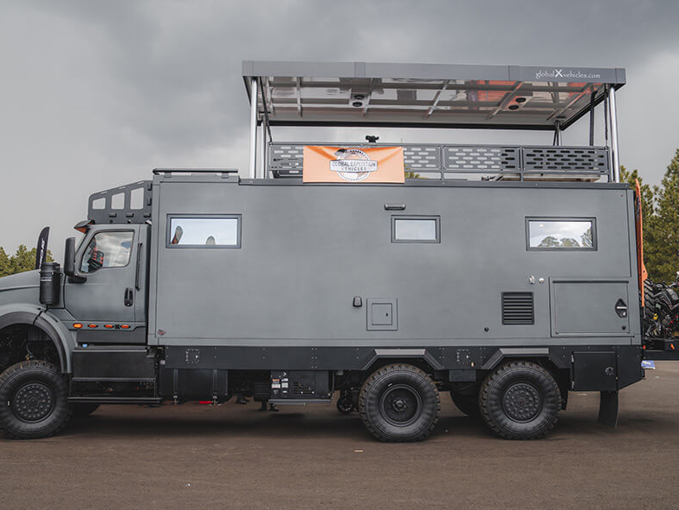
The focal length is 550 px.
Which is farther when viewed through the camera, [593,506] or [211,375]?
[211,375]

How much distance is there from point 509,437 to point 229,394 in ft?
14.2

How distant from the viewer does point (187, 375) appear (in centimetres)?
816

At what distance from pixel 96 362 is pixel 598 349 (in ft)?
24.9

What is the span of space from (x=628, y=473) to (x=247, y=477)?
4566mm

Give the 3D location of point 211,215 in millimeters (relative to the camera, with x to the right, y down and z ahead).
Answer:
(-1962, -606, 8356)

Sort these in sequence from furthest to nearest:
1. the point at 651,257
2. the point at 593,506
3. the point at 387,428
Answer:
the point at 651,257 → the point at 387,428 → the point at 593,506

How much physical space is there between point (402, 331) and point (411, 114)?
196 inches

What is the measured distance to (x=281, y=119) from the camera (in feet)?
37.8

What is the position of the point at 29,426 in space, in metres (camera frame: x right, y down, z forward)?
(-4.60, 2.54, 7.98)

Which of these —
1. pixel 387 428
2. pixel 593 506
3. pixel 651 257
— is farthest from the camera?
pixel 651 257

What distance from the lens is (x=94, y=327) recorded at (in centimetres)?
823

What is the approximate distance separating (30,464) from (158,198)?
3.98 m

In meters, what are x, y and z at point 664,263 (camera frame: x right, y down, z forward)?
(18.09, 0.45, 31.47)

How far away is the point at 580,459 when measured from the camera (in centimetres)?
741

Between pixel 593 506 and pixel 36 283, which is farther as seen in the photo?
pixel 36 283

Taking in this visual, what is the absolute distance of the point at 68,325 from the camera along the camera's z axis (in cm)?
820

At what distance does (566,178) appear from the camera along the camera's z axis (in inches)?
387

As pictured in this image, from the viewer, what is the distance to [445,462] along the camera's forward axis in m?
7.12

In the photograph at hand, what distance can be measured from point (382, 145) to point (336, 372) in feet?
12.0

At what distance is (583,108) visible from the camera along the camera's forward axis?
10.9 meters

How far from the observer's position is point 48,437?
8085 mm

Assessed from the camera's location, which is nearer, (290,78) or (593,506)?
(593,506)
